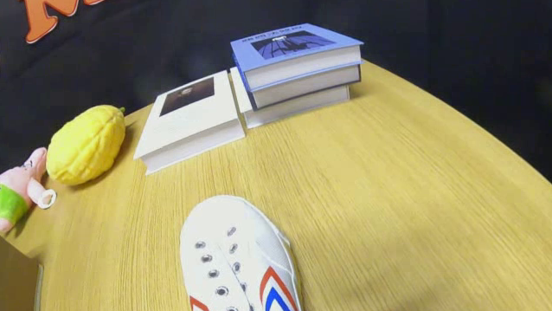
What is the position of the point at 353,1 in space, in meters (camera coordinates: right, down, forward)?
(0.196, -0.518, 0.679)

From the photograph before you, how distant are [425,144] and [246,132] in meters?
0.248

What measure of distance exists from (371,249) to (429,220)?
5.8 cm

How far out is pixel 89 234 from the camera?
1.100 ft

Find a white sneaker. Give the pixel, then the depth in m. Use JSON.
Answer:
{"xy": [251, 300], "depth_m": 0.160}

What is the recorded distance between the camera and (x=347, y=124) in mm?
364

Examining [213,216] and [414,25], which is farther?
[414,25]

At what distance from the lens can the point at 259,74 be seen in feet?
1.174

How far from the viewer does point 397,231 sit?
207mm

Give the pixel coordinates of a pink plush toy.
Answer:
(16, 191)

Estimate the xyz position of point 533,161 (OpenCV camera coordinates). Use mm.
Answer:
(784, -30, 616)

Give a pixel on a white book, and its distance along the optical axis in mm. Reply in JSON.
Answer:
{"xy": [189, 119], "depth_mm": 434}

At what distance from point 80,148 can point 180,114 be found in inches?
7.37

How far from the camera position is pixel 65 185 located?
0.496m

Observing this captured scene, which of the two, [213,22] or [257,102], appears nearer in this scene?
[257,102]

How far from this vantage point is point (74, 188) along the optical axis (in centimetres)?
47.0

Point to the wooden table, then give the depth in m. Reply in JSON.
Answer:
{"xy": [438, 214], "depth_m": 0.207}

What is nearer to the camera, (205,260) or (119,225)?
(205,260)

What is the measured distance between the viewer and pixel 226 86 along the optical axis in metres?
0.524

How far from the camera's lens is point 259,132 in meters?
0.409

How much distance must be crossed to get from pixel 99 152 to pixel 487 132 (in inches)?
22.63
